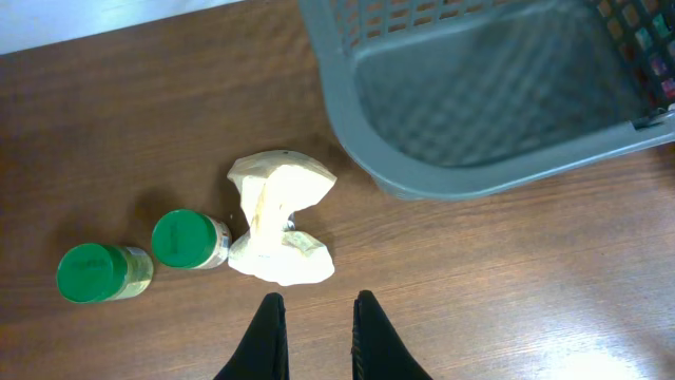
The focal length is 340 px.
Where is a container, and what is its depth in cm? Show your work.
Location: (191, 236)
Opposite edges: (152, 239), (230, 239)
Span in the image = 230 - 152 = 78 px
True span: about 8.8 cm
Depth = focal length * true span / span in the image = 340 * 8.8 / 78 = 38.4 cm
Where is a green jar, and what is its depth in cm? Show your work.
Location: (103, 273)
Opposite edges: (104, 245), (104, 300)
Span in the image = 300 - 245 = 55 px
True span: about 6.1 cm
Depth = focal length * true span / span in the image = 340 * 6.1 / 55 = 37.7 cm
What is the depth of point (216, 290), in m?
0.449
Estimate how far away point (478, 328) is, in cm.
42.2
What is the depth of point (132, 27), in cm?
54.8
